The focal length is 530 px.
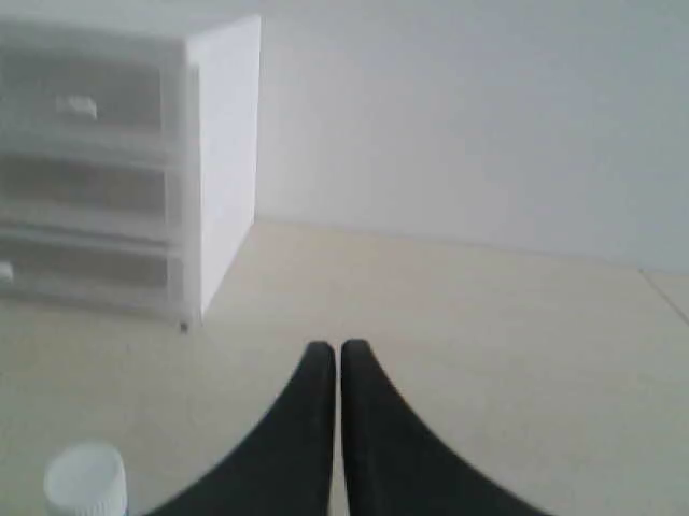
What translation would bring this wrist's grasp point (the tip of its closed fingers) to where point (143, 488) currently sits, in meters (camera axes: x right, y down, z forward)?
(-0.126, 0.128, 0.220)

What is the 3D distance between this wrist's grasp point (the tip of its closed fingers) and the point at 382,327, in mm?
410

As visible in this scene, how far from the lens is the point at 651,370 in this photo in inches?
19.93

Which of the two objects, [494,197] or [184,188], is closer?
[184,188]

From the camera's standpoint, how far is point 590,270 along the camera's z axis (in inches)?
27.06

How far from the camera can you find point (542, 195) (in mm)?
665

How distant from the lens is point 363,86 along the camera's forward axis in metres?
0.619

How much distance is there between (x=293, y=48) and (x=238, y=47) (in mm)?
110

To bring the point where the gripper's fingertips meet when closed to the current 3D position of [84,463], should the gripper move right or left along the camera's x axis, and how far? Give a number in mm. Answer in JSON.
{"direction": "left", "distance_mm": 131}

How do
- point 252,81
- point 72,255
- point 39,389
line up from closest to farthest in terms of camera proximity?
point 39,389, point 72,255, point 252,81

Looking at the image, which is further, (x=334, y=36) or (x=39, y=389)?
(x=334, y=36)

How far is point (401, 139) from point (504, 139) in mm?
123

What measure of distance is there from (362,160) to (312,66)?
0.126 meters

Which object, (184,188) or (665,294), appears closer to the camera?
(184,188)

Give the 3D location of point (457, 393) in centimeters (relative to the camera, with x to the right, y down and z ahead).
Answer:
(9.6, 13.3, 44.8)

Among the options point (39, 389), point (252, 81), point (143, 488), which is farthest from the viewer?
point (252, 81)

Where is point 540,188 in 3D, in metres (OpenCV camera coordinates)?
(0.246, -0.060, 0.662)

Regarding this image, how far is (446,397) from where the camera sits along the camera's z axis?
1.454ft

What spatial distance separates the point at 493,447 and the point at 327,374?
0.349 m

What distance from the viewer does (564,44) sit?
58.7cm

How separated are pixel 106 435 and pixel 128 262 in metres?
0.158

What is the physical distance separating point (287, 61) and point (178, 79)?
24.3cm

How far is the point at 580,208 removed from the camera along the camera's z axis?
67.0 cm

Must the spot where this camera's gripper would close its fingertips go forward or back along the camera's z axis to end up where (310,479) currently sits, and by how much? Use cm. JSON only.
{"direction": "back", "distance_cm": 5.4}

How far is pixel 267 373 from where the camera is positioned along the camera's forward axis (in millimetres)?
447

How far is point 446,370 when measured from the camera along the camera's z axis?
1.558 feet

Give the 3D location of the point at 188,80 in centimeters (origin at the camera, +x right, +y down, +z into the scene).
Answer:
(-11.4, -11.6, 39.6)
